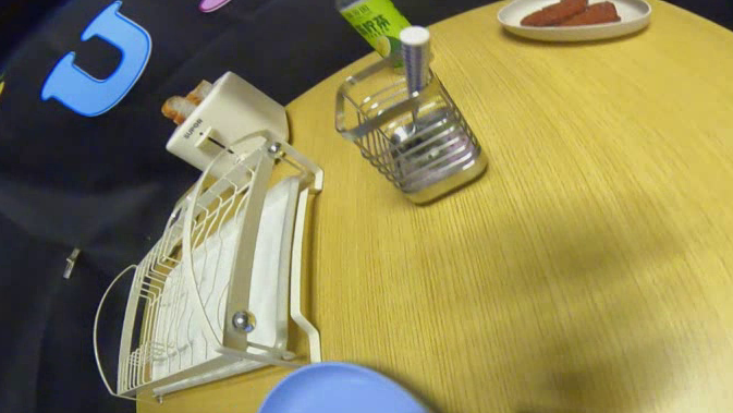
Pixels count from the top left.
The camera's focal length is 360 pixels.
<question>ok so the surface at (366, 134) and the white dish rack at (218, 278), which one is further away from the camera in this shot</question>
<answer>The white dish rack at (218, 278)</answer>
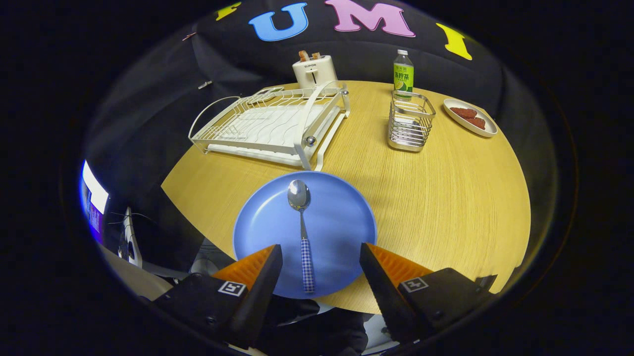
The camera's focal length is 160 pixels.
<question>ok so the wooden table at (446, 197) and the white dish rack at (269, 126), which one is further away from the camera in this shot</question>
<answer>The white dish rack</answer>
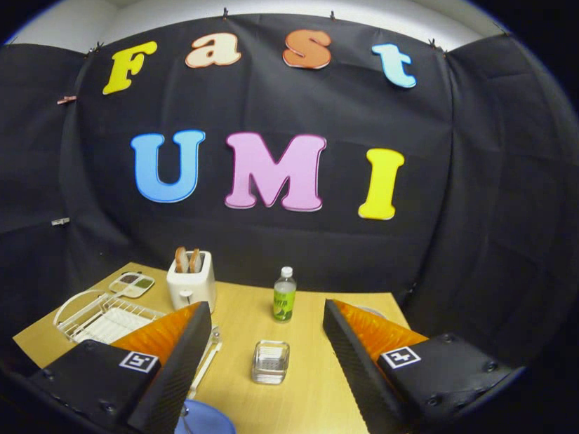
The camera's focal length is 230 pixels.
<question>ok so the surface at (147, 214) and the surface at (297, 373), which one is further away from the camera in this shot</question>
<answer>The surface at (147, 214)</answer>
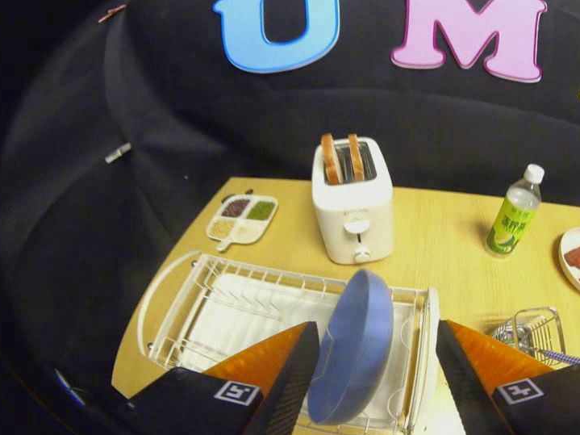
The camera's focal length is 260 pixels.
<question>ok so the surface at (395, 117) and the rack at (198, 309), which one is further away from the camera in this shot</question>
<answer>The surface at (395, 117)</answer>
